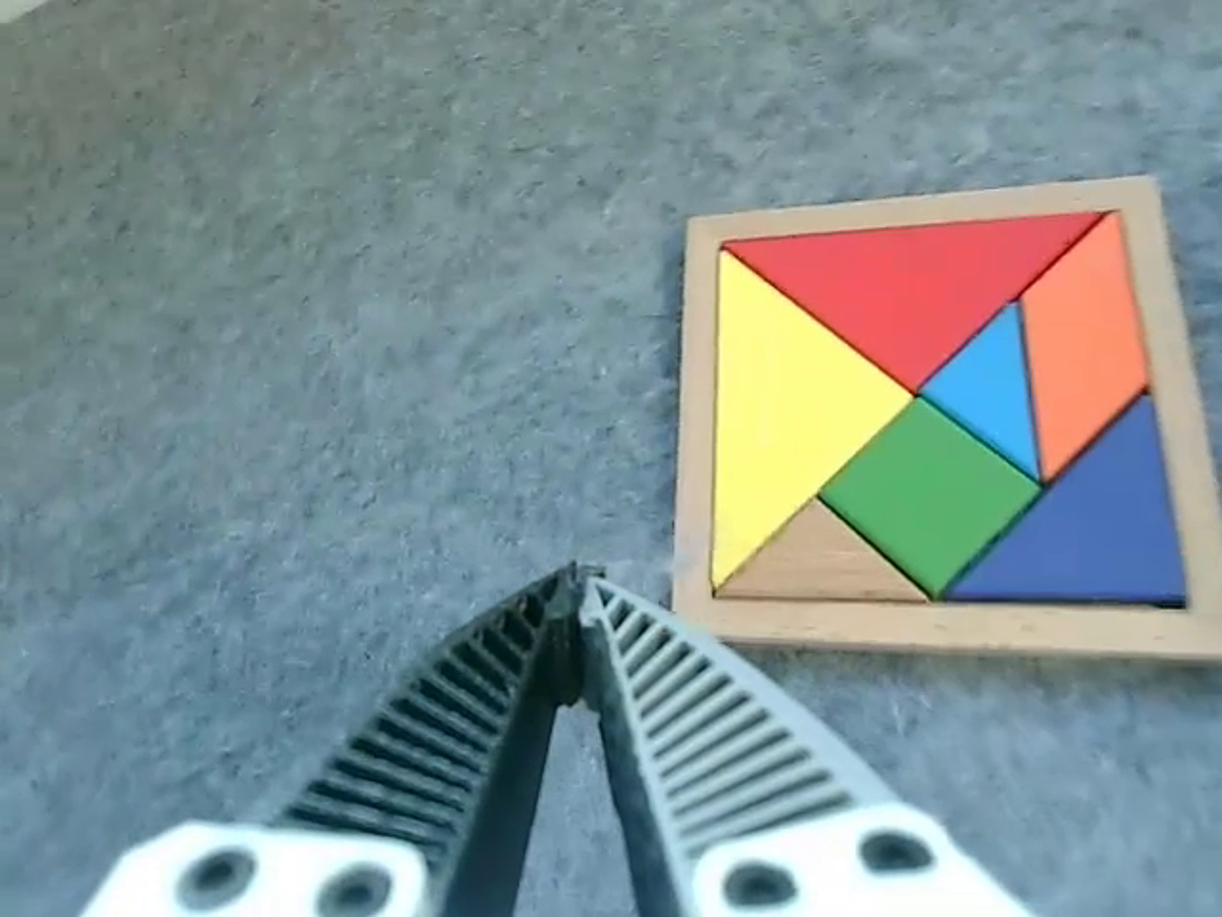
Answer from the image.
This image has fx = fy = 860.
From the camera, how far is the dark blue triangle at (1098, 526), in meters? About 0.188 meters
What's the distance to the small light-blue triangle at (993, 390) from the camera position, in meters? About 0.204 meters
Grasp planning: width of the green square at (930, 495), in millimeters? About 34 millimeters
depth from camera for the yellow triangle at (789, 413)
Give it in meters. About 0.213 meters
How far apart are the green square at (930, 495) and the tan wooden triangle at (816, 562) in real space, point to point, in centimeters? About 3.0 centimeters
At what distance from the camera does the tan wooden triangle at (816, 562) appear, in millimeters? About 198 millimeters
